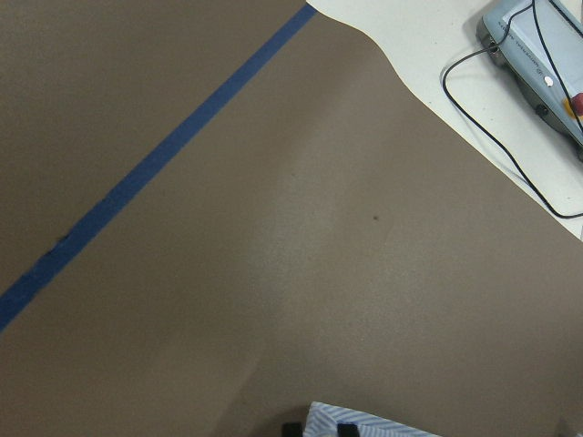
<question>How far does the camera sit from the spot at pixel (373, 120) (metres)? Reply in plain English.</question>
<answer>From the viewpoint of this photo, the spot at pixel (373, 120) is 0.298 m away.</answer>
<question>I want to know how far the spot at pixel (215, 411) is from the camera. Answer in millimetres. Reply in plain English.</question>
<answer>The spot at pixel (215, 411) lies at roughly 190 mm from the camera.</answer>
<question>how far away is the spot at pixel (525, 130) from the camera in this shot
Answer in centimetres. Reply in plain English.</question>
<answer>The camera is separated from the spot at pixel (525, 130) by 56.2 cm.</answer>
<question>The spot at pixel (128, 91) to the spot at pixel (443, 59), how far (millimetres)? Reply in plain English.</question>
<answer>As the crow flies, the spot at pixel (128, 91) to the spot at pixel (443, 59) is 444 mm.</answer>
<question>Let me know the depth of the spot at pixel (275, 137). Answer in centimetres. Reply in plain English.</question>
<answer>Measured from the camera, the spot at pixel (275, 137) is 25.8 cm away.</answer>
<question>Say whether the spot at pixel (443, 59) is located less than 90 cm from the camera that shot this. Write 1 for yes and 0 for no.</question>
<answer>1</answer>
